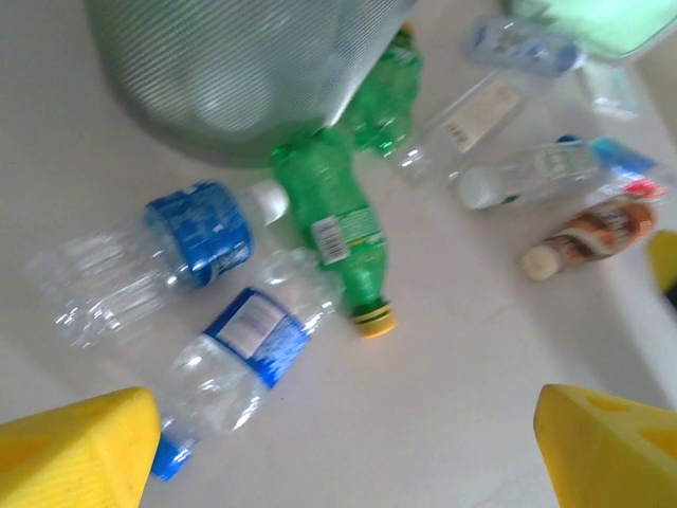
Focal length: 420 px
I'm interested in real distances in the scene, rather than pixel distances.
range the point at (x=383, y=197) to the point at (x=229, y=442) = 24.3 cm
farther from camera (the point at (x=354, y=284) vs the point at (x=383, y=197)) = The point at (x=383, y=197)
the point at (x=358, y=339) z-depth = 33.1 cm
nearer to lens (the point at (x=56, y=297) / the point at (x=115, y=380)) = The point at (x=56, y=297)
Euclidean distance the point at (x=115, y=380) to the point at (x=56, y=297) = 7.2 cm
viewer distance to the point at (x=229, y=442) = 27.0 cm
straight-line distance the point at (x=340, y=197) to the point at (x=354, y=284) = 6.4 cm
